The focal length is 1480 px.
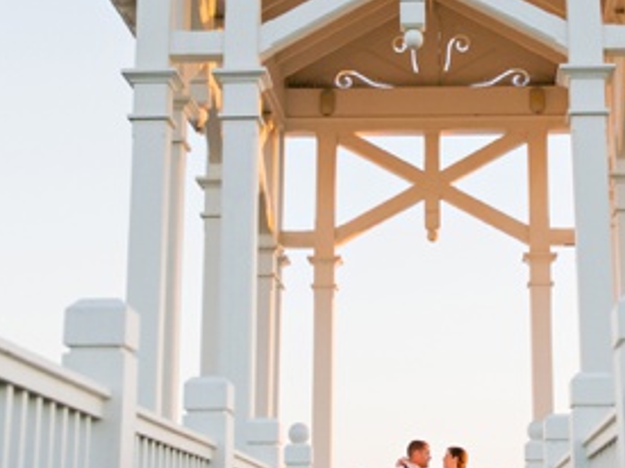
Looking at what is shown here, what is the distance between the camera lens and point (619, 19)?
937cm

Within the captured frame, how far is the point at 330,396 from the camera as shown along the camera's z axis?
10.4 meters

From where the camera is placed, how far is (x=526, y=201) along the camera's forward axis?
10608mm

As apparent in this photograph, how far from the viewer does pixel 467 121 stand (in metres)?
10.7

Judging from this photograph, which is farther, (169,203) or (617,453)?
(169,203)

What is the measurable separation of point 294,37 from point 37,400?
4.50m

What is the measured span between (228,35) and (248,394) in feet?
5.65

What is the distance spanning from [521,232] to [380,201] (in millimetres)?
1062

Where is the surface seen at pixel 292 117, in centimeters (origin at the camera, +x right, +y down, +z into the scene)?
(-15, -85, 1078)

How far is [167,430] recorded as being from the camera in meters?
4.14

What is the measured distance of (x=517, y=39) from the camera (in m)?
9.99

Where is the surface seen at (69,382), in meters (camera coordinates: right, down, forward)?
(-0.49, 0.30, 3.12)

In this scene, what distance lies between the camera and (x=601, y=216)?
6831mm

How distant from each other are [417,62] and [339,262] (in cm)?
154

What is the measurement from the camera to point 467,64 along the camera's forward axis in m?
10.6

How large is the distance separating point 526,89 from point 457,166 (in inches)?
29.1

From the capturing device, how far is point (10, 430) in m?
2.71

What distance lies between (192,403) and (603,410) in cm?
142

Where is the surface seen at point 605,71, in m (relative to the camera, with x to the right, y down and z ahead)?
(1.39, -0.77, 6.92)
